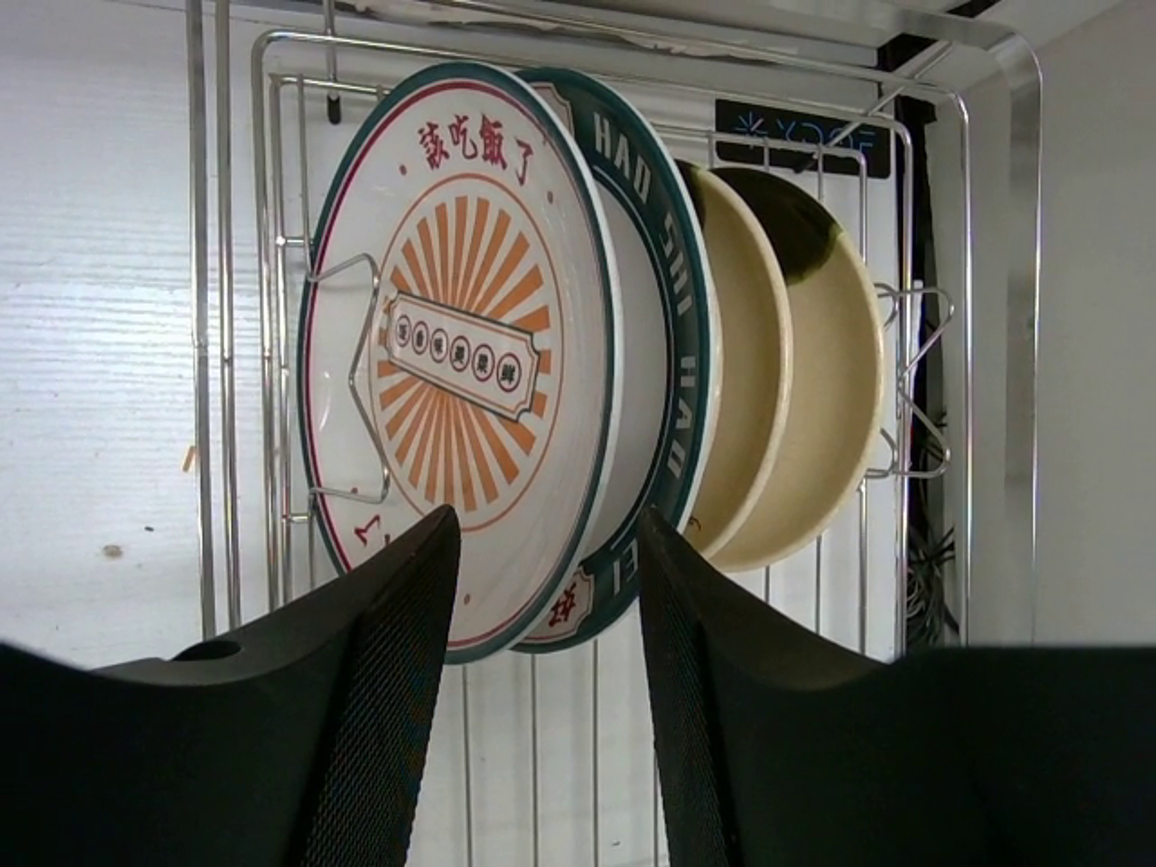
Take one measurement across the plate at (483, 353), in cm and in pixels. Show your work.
True size ≈ 17.2 cm
Edges: (460, 64), (460, 661)
Size in the image = 661 - 64 = 597 px
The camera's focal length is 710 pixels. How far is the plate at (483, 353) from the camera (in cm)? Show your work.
Depth = focal length * true size / size in the image = 710 * 17.2 / 597 = 20.5 cm
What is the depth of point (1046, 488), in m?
0.381
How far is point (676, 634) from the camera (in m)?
0.091
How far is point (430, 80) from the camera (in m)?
0.209
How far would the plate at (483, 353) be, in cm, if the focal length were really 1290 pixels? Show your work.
Depth = focal length * true size / size in the image = 1290 * 17.2 / 597 = 37.2 cm
